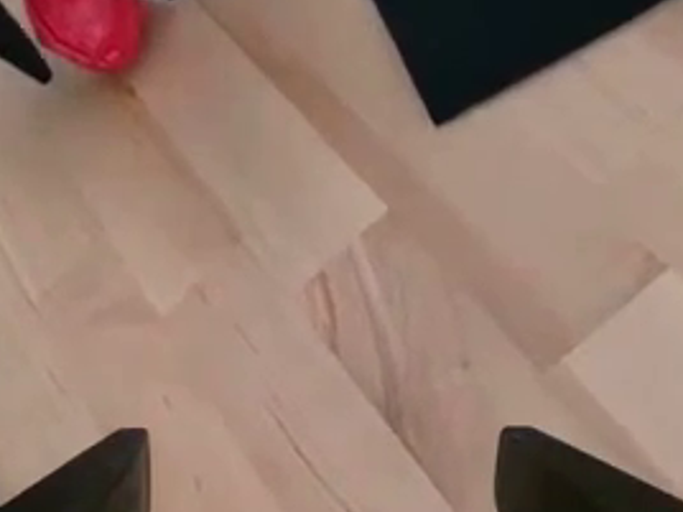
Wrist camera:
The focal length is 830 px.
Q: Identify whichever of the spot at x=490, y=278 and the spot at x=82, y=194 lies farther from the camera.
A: The spot at x=82, y=194
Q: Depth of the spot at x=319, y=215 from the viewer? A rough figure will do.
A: 12 inches
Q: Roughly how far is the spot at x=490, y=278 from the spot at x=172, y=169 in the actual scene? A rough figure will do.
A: 6 inches
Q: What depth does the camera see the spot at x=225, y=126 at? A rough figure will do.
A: 13 inches
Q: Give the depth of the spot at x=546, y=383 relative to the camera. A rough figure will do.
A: 10 inches
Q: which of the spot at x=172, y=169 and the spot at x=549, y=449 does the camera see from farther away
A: The spot at x=172, y=169
